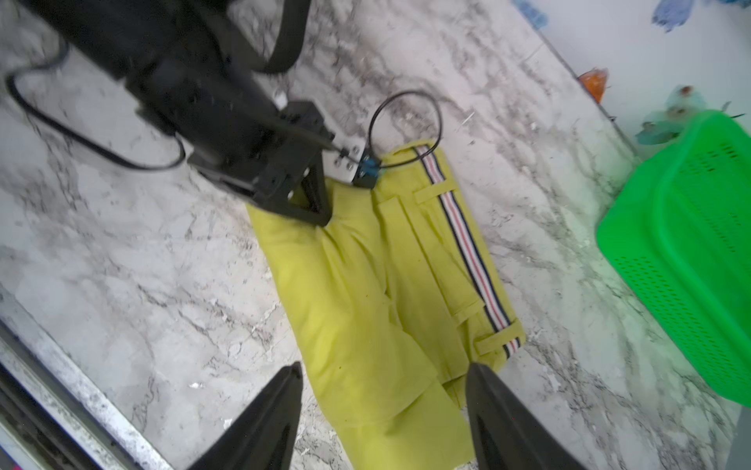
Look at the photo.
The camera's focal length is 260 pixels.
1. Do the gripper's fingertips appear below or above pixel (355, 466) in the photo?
Above.
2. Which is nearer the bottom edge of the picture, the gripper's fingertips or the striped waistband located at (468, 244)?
The gripper's fingertips.
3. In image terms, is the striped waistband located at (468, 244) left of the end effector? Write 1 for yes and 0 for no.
0
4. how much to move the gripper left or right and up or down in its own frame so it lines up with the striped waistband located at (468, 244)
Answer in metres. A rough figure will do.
Right: 0.11 metres and down: 0.06 metres.
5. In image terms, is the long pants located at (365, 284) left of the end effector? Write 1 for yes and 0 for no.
1
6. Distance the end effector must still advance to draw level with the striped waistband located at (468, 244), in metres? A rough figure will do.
0.21 metres.
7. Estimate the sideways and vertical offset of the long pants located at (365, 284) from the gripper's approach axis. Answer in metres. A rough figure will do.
Left: 0.01 metres and down: 0.06 metres.
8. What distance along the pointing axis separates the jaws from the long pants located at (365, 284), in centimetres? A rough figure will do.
13 centimetres.
